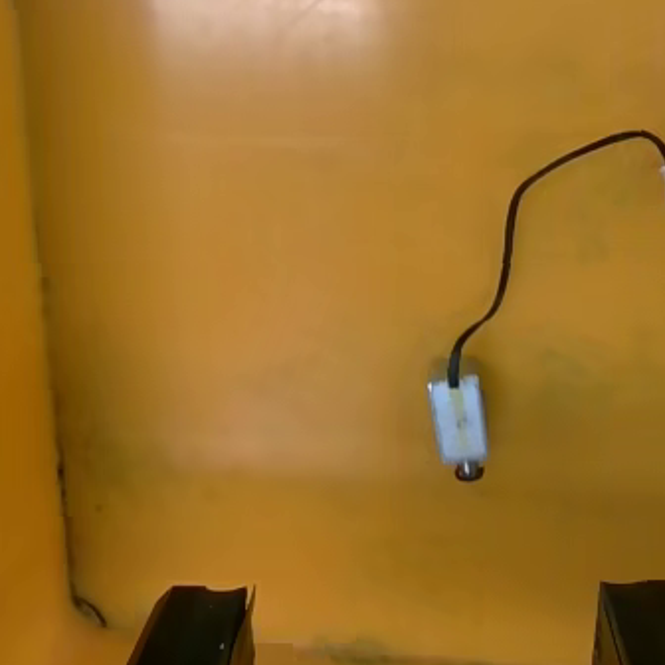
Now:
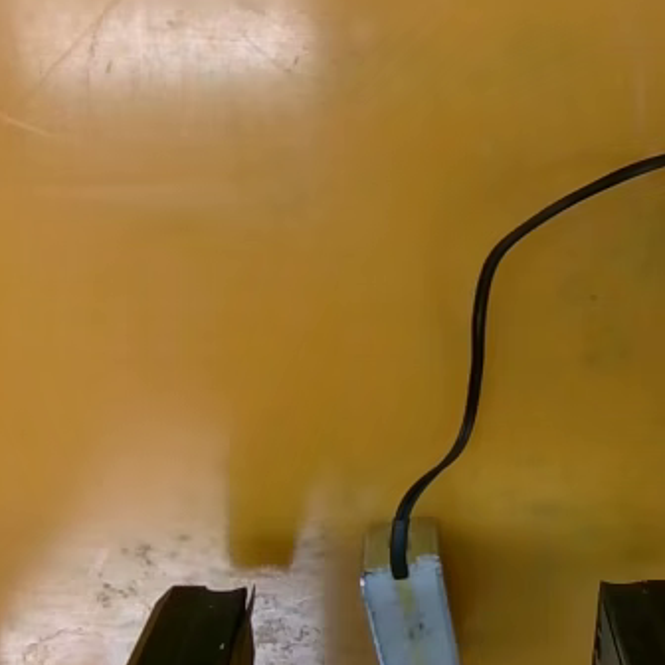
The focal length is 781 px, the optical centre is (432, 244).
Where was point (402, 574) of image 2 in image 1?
[455, 385]
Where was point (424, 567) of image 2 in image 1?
[469, 382]
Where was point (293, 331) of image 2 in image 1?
[392, 233]
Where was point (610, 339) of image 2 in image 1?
[592, 246]
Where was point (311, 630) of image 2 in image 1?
[393, 426]
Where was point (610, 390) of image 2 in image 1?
[591, 279]
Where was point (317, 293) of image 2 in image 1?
[408, 210]
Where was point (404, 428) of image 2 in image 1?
[459, 297]
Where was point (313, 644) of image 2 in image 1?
[394, 435]
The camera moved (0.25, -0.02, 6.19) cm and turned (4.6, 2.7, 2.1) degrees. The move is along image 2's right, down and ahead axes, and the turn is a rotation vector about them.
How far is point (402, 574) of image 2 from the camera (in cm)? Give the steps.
Same point in image 1: (455, 385)
Lens distortion: small
Corrected for the turn = (455, 385) rotated by (-4.6, -2.7, -2.1) degrees = (425, 450)
Disparity in y = 450 - 574 = -124 px
Pixels from centre = 450 - 244 = 206 px
Depth = (focal length * move down - pixels from centre * move ahead) / disparity = (781 * (-0.02) - 206 * 6.19) / (-124) = (-15.62 - 1275.14) / (-124) = -1290.76 / (-124) = 10.4 cm
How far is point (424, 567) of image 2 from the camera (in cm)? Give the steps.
Same point in image 1: (469, 382)
Lens distortion: small
Corrected for the turn = (469, 382) rotated by (-4.6, -2.7, -2.1) degrees = (439, 447)
Disparity in y = 447 - 567 = -120 px
Pixels from centre = 447 - 244 = 203 px
Depth = (focal length * move down - pixels from centre * move ahead) / disparity = (781 * (-0.02) - 203 * 6.19) / (-120) = (-15.62 - 1256.57) / (-120) = -1272.19 / (-120) = 10.6 cm
